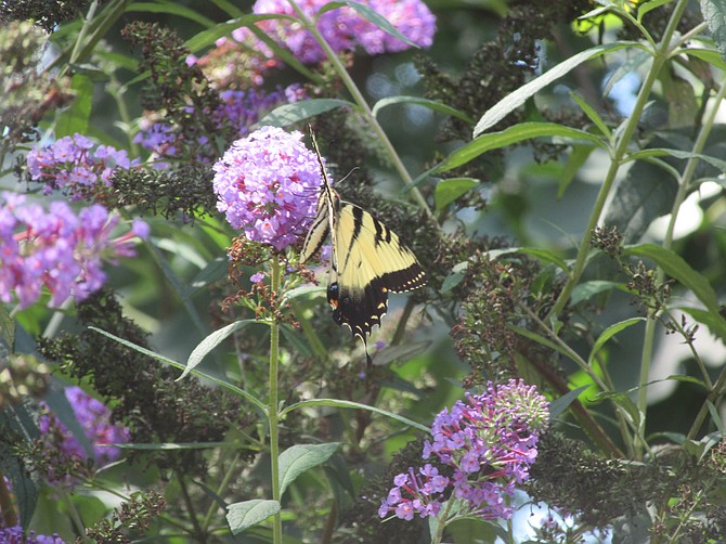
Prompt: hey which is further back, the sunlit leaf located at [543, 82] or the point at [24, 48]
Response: The sunlit leaf located at [543, 82] sits farther back.

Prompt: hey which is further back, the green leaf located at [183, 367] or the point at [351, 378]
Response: The point at [351, 378] sits farther back.

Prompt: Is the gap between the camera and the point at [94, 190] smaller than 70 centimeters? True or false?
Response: true

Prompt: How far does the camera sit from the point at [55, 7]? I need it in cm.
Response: 50.4 centimeters from the camera.

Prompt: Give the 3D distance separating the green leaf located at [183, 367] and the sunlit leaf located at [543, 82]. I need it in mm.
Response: Roughly 157 millimeters in a straight line.

